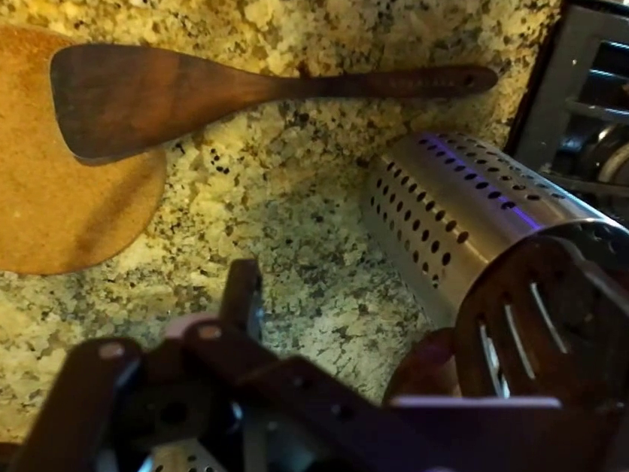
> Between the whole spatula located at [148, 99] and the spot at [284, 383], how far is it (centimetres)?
About 32.0 cm.
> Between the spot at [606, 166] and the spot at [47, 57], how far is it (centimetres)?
About 45.2 cm.
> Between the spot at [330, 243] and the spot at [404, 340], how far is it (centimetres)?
About 13.7 cm.
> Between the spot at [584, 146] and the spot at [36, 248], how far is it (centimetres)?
About 44.9 cm.
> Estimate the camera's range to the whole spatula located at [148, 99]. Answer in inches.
About 14.6 in.
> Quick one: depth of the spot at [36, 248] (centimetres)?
About 40.7 cm.
